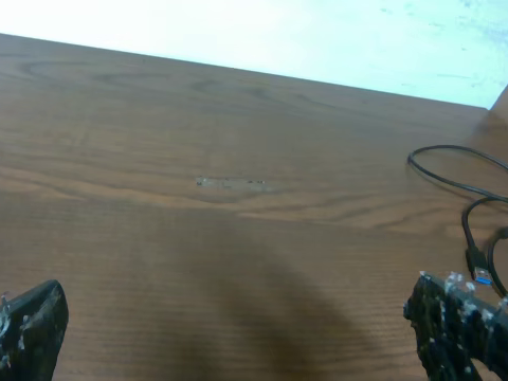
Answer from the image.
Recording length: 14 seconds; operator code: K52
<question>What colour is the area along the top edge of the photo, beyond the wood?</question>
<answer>White</answer>
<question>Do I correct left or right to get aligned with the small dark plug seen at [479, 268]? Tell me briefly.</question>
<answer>Right for the small dark plug seen at [479, 268].</answer>
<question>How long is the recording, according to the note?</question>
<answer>The recording is 14 seconds long.</answer>
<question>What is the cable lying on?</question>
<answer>The wooden surface</answer>
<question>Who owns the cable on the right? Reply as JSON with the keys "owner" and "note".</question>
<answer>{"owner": null, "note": "can't tell from the photo"}</answer>
